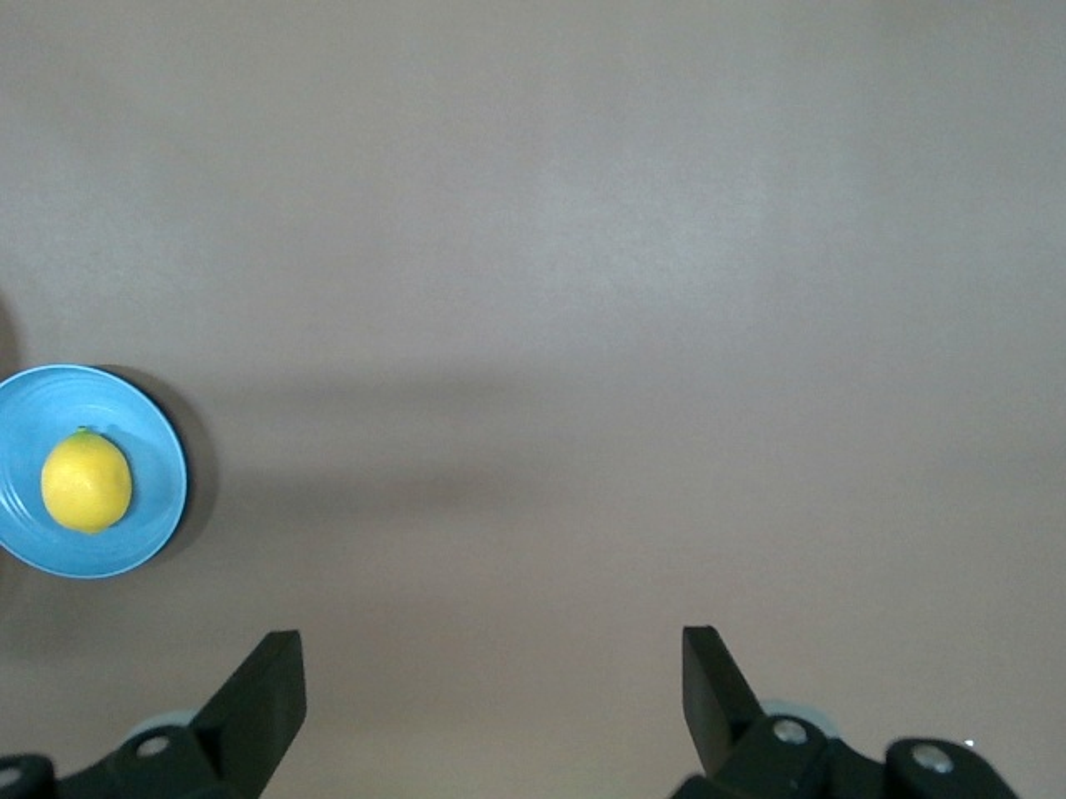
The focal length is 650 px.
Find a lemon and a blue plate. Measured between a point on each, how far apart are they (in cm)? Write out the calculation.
Lemon: at (87, 483), depth ≈ 54.1 cm
Blue plate: at (50, 400), depth ≈ 57.4 cm
Gap across the image ≈ 9.1 cm
Depth gap = 57.4 − 54.1 = 3.3 cm
Distance = √(gap across the image² + depth gap²) = √(9.1² + 3.3²) = 9.7 cm
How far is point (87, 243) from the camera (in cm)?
56.7
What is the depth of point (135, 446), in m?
0.581
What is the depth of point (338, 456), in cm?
59.5
